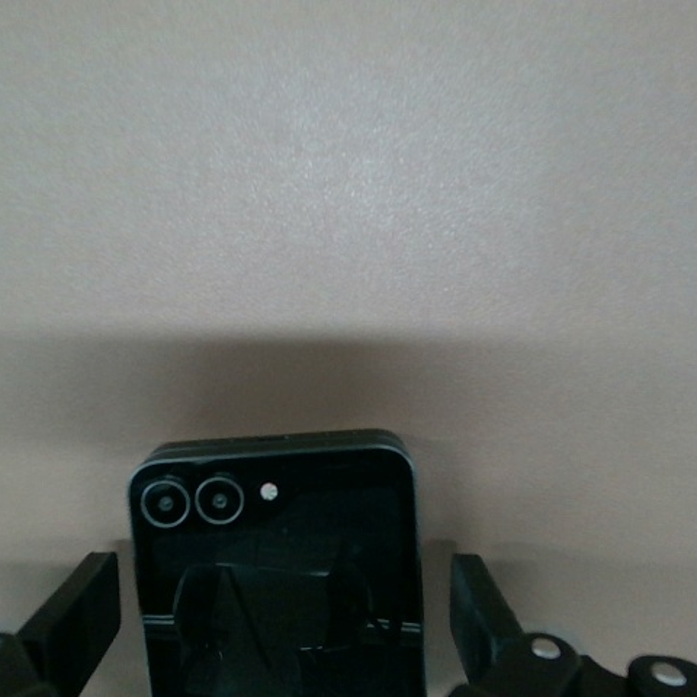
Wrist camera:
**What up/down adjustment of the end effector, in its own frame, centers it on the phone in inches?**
Up 0.8 inches

